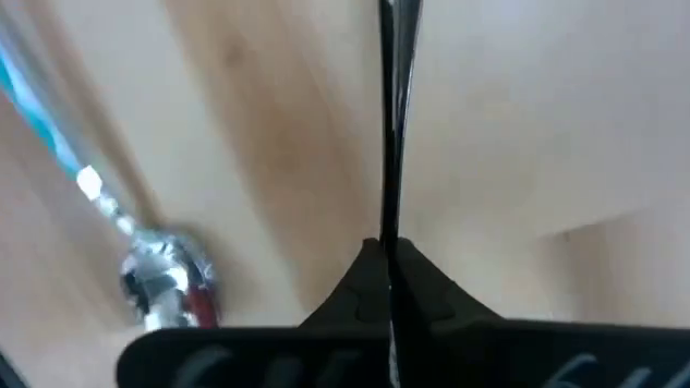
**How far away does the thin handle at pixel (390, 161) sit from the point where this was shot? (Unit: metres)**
0.108 metres

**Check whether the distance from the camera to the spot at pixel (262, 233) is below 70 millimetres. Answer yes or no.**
No

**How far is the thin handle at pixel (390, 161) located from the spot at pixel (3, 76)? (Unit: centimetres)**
12.6 centimetres

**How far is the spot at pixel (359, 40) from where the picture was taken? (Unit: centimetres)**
10.4 centimetres

